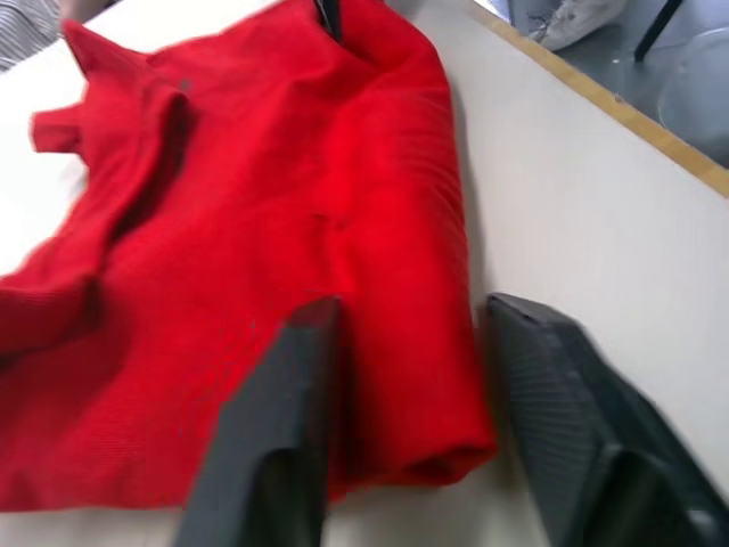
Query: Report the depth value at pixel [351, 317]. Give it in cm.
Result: ~9.7 centimetres
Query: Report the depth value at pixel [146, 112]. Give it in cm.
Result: ~18.8 centimetres
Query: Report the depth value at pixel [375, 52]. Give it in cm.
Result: ~17.2 centimetres
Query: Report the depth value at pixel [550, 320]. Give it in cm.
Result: ~7.5 centimetres
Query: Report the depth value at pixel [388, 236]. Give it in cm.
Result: ~10.5 centimetres
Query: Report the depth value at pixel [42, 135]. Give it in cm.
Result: ~21.7 centimetres
